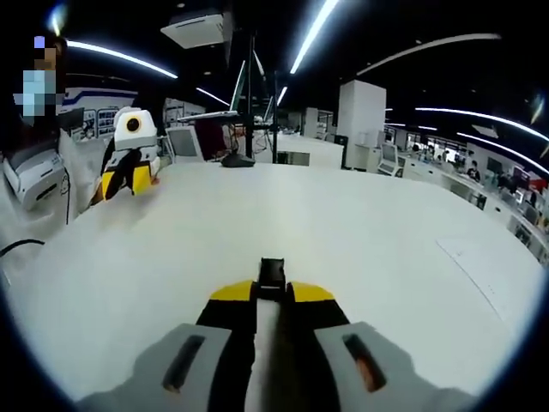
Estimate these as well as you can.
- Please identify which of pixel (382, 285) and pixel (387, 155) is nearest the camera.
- Pixel (382, 285).
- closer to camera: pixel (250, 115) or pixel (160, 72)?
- Pixel (250, 115).
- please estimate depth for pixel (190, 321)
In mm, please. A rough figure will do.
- 89mm.
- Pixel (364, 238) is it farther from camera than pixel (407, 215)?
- No.
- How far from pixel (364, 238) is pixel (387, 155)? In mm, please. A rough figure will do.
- 3128mm.
